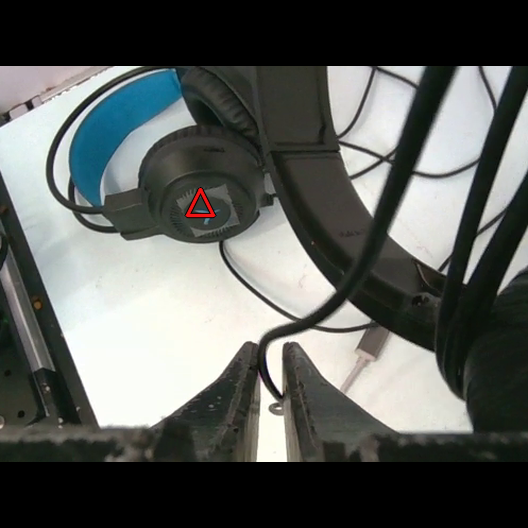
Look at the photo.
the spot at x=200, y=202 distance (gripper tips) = 22 cm
